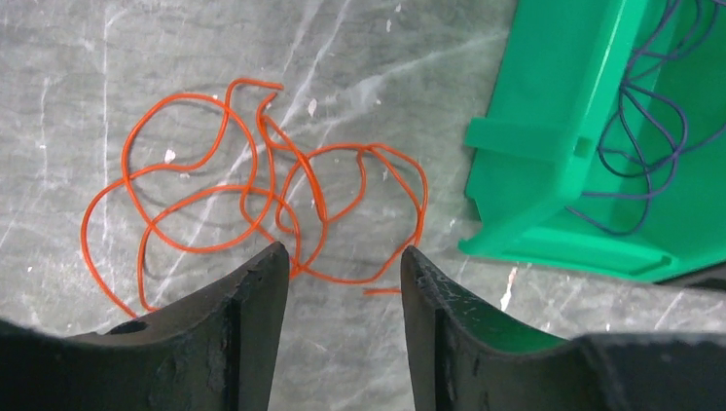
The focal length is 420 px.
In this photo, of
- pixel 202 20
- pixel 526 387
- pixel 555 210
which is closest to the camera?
pixel 526 387

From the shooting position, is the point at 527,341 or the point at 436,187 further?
the point at 436,187

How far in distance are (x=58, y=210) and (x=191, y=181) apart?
0.183 feet

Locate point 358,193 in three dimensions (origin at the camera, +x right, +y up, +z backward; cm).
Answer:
(-0.2, 0.6, -21.0)

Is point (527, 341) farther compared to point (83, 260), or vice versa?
point (83, 260)

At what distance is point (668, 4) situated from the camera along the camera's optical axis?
215 millimetres

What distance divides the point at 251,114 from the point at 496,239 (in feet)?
0.399

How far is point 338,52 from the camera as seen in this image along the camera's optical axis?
0.632 feet

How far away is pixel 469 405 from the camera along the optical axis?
0.200 feet

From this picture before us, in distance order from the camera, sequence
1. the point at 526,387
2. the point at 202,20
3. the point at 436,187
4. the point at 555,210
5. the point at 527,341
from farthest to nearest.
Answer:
the point at 436,187 > the point at 202,20 > the point at 555,210 > the point at 527,341 > the point at 526,387

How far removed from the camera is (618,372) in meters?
0.033

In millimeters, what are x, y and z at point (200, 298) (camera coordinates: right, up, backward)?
(-37, -21, -95)

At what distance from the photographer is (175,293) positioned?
199mm

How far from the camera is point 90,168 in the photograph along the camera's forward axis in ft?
0.582

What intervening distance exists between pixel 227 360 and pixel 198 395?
15 mm

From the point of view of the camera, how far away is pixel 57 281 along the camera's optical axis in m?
0.184

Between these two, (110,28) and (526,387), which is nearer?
(526,387)

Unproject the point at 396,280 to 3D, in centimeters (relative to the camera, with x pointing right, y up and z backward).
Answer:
(1.8, -4.0, -22.6)

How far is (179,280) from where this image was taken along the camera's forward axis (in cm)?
19.8

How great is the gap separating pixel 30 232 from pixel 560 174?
214 mm

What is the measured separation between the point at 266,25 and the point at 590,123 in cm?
13.6

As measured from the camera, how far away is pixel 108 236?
0.185 m

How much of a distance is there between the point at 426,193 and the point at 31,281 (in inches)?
7.34
